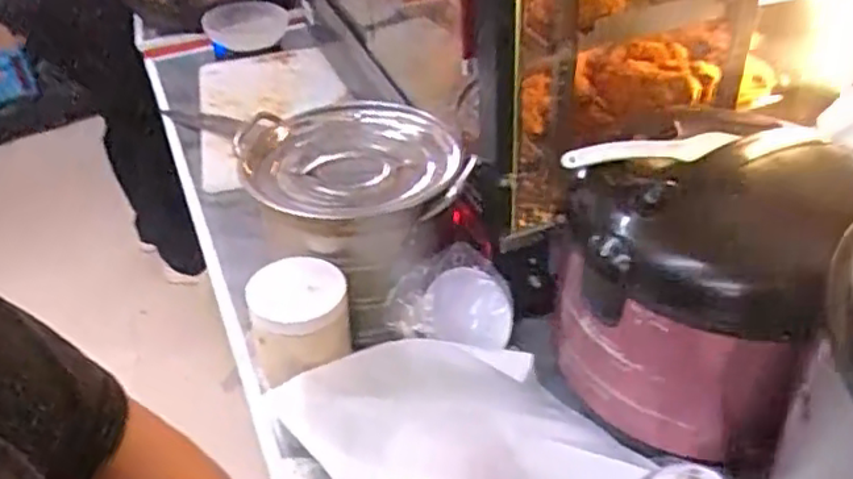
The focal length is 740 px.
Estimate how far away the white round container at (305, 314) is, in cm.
68.3
